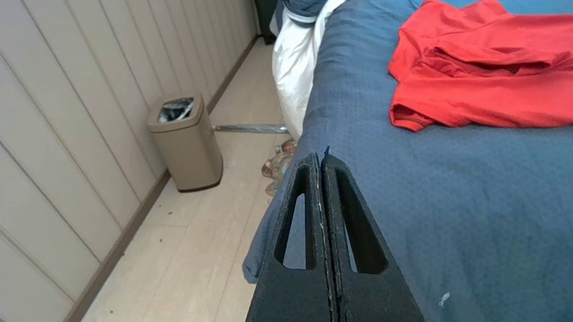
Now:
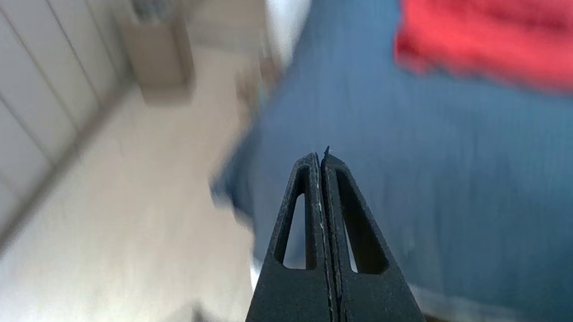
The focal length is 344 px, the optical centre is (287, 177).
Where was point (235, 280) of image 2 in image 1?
out of view
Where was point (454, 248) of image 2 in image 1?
[493, 300]
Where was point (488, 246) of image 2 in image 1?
[528, 295]
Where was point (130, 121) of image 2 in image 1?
[167, 214]
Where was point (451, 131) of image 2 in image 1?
[459, 185]
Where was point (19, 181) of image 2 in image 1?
[70, 283]
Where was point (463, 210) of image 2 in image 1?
[490, 260]
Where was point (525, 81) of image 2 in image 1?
[522, 127]
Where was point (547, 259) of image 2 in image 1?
out of view
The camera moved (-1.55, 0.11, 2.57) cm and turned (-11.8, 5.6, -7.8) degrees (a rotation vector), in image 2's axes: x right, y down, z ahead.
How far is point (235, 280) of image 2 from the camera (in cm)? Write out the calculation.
Match in image 1: out of view, so can't triangulate
Depth ≈ 77.5 cm
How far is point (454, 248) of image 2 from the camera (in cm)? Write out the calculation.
Match in image 1: (493, 300)
Lens distortion: small
Without the rotation = (493, 300) rotated by (11.8, -5.6, 7.8) degrees = (428, 242)
Disparity in x = 428 − 454 = -26 px
Pixels from centre = 428 − 287 = 141 px
Depth = (focal length × move right − pixels from centre × move ahead) ÷ disparity = (344 × (-1.55) − 141 × 2.57) ÷ (-26) = (-533.2 − 362.37) ÷ (-26) = -895.57 ÷ (-26) = 34.4 cm
